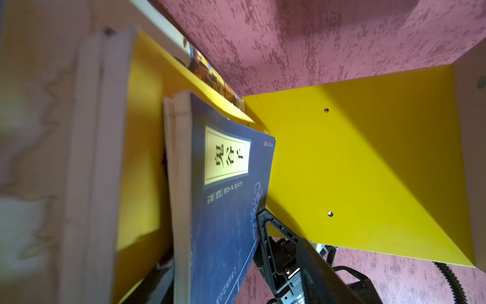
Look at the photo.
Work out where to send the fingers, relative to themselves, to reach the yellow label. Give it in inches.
0.3 inches left; 1.6 inches up; 1.4 inches forward.

